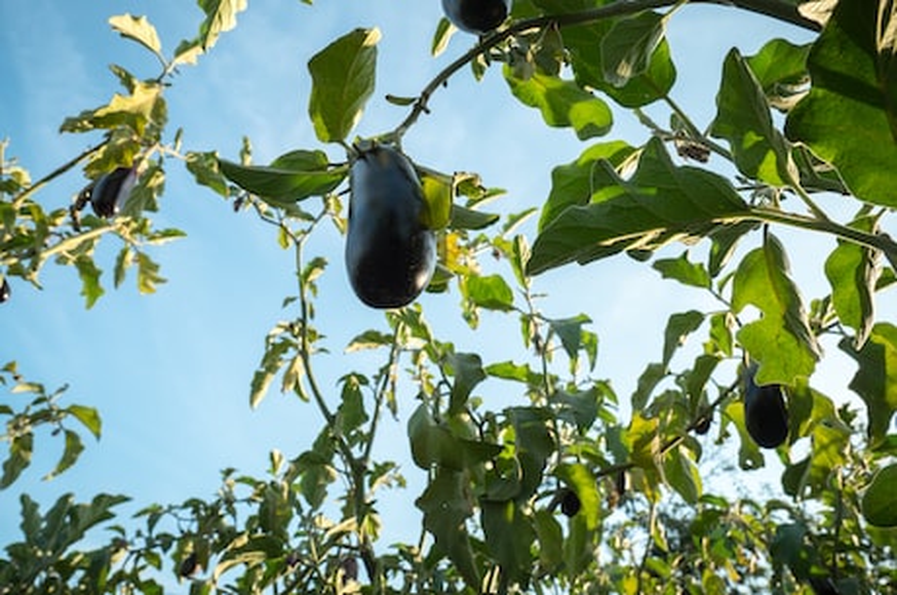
How wide do my fingers need to spread to hold the eggplant at column 387, row 231, in cm?
=> Around 7.9 centimetres
What is the true 3D distance from the eggplant at column 387, row 231 to the large leaf at column 638, row 213, in cm?
=> Around 26.0 centimetres
I'm curious how long the eggplant at column 387, row 231 is. Use cm.
=> Around 15.6 centimetres
